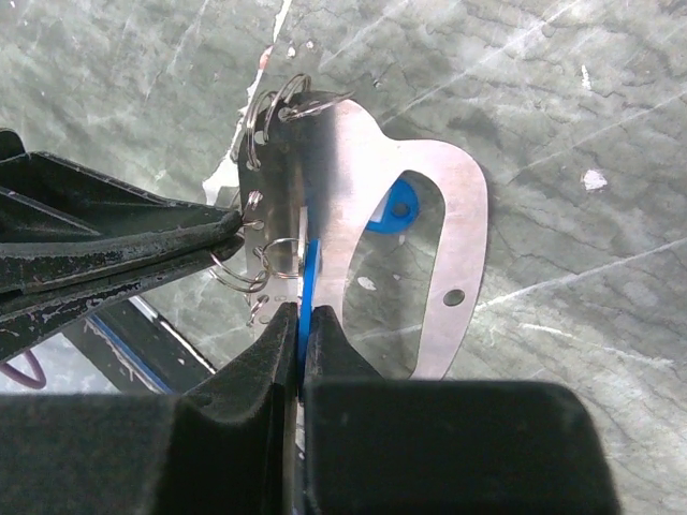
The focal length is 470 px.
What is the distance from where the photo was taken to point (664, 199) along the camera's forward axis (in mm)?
134

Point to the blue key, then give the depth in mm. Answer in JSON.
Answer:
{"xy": [307, 269], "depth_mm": 137}

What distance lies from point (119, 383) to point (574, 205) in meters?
0.348

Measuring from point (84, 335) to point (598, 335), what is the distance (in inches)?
13.71

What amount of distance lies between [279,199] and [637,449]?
15.8 cm

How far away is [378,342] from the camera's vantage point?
21.3cm

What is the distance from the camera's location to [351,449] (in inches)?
1.22

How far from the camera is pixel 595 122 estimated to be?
0.134 meters

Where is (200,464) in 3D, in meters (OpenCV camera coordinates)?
(-0.012, 0.018, 0.039)

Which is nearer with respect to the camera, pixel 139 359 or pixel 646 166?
pixel 646 166

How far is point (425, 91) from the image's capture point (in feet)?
0.502

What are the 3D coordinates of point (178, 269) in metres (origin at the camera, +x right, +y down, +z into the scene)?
(-0.047, 0.003, 0.131)

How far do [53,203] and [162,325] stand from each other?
158 millimetres

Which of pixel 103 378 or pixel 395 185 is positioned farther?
pixel 103 378

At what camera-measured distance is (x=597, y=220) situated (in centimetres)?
14.5

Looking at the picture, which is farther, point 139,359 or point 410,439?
point 139,359

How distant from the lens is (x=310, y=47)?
16.6 cm

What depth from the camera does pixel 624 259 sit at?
147 millimetres
